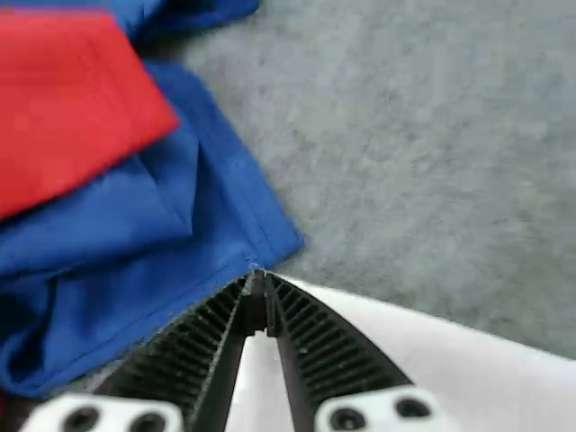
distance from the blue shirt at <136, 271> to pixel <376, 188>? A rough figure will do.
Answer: Approx. 4 in.
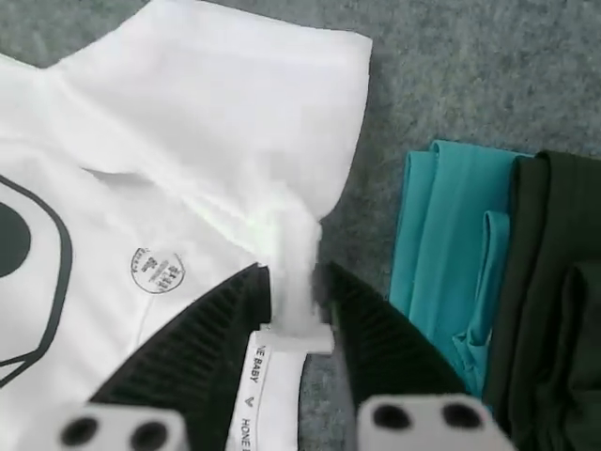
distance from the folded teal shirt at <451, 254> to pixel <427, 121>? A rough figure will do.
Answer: Approx. 2 in.
